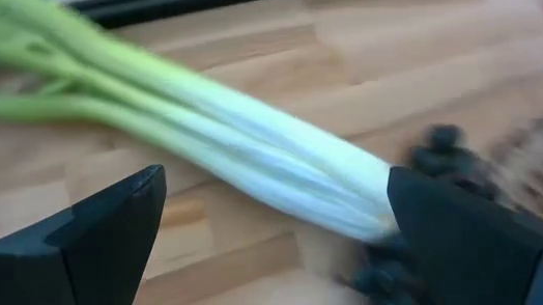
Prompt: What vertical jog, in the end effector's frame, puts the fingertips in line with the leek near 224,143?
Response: 32 mm down

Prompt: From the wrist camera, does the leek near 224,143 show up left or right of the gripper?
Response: left

